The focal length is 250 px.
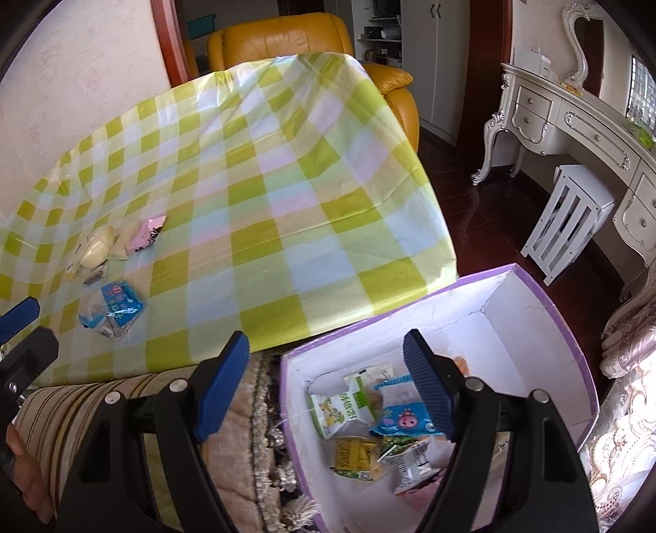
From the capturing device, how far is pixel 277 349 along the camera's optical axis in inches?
8.60

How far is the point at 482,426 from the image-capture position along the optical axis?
0.162 ft

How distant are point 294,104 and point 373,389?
1.525ft

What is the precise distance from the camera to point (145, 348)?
197 millimetres

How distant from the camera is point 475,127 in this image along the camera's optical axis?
1.148 metres

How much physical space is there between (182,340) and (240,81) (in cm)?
59.4

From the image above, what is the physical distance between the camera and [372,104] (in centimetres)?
25.9

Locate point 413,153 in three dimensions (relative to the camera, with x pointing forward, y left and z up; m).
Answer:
(0.244, -0.095, 0.128)

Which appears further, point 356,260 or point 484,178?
point 484,178

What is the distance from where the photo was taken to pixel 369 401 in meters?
0.259

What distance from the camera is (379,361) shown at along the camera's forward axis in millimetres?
305

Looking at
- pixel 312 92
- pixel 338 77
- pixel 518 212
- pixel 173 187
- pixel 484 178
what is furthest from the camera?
pixel 484 178

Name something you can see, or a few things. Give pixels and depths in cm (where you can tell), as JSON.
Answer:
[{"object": "white dressing table", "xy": [574, 119]}, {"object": "white slatted stool", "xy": [570, 217]}, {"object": "purple-edged white box", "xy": [533, 295], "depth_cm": 23.2}, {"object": "green-and-white packet", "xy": [340, 410], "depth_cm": 24.8}, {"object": "yellow armchair", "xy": [286, 37]}]

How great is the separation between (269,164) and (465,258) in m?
0.917

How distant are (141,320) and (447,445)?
373 mm

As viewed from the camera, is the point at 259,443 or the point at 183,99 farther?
the point at 183,99

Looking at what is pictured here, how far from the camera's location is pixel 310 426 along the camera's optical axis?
243mm

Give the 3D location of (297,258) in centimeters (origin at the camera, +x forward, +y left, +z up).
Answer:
(24.7, 2.9, 1.2)
